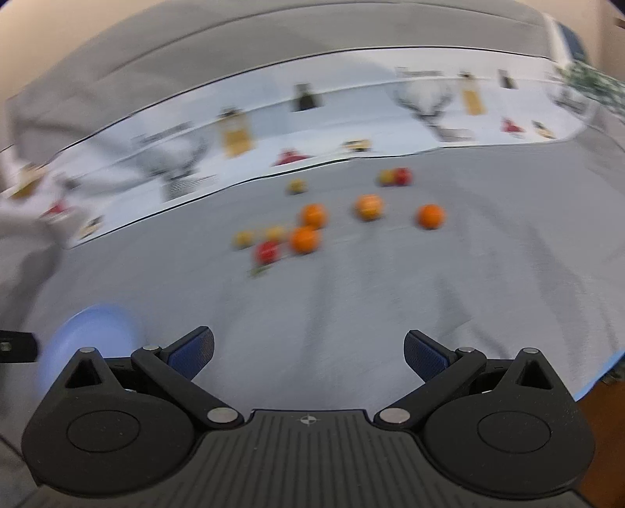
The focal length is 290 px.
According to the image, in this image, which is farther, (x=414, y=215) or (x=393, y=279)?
(x=414, y=215)

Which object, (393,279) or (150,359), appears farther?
(393,279)

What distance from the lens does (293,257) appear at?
0.39 metres

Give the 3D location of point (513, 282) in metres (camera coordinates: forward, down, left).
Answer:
(0.306, 0.025, -0.259)

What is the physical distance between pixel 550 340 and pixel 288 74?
0.65 meters

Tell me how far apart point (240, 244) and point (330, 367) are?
22.9cm

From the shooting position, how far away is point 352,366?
0.906 ft

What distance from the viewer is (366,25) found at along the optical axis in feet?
1.60

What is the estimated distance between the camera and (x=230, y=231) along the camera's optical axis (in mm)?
449

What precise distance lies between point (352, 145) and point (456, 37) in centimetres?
45.4

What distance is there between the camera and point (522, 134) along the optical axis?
586 millimetres

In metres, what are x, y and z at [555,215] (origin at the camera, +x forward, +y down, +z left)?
(0.373, -0.081, -0.431)

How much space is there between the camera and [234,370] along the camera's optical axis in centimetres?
28.8

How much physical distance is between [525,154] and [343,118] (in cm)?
45.3

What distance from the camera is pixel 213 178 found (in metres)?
0.56

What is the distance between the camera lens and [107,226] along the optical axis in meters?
0.53

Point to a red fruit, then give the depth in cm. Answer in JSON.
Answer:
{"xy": [268, 252], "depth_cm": 38.8}

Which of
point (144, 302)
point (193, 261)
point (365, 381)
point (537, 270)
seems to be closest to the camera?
point (365, 381)
